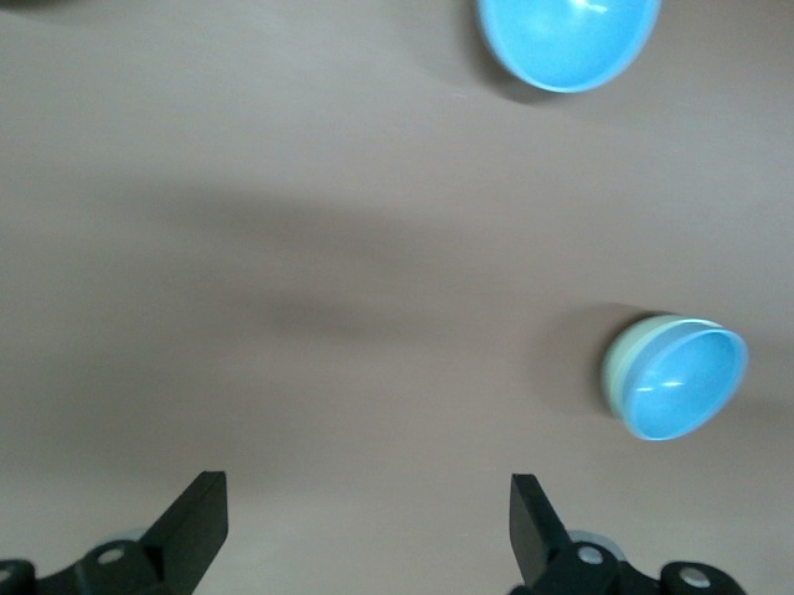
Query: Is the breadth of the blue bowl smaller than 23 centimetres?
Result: Yes.
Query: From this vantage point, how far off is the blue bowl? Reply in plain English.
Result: 53.2 centimetres, roughly.
